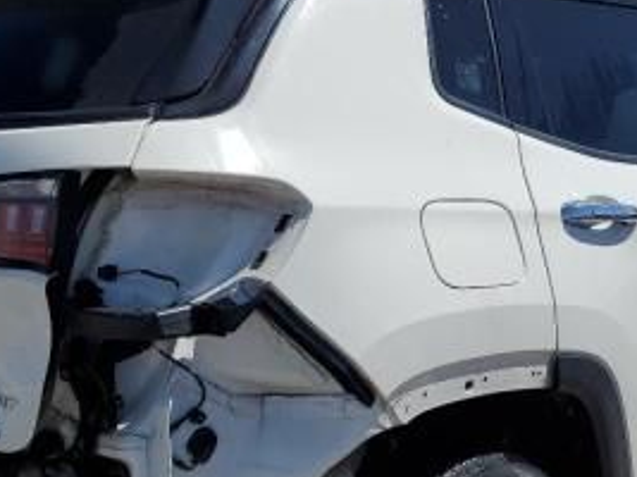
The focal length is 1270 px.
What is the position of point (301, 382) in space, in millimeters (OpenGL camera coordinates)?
(-31, -274, -2411)

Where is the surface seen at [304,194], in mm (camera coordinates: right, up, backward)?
(-26, 82, -2413)

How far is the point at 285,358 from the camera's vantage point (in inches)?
94.0

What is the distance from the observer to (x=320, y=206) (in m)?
2.43

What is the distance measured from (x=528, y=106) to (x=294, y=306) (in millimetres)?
1026

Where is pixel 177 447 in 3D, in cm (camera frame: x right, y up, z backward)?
(-25, -37, -227)

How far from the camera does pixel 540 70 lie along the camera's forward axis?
3.20m

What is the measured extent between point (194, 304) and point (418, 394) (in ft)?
1.91

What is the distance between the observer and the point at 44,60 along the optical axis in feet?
8.85

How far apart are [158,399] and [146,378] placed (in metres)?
0.05

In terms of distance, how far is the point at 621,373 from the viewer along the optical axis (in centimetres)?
310

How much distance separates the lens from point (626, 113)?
3452mm

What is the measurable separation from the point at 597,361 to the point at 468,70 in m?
0.75

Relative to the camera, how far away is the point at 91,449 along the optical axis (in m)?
2.30

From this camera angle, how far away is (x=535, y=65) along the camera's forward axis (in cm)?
319

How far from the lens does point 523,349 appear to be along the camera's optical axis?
9.21 ft

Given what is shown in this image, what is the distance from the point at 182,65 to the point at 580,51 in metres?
1.30

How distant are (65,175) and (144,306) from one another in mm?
282
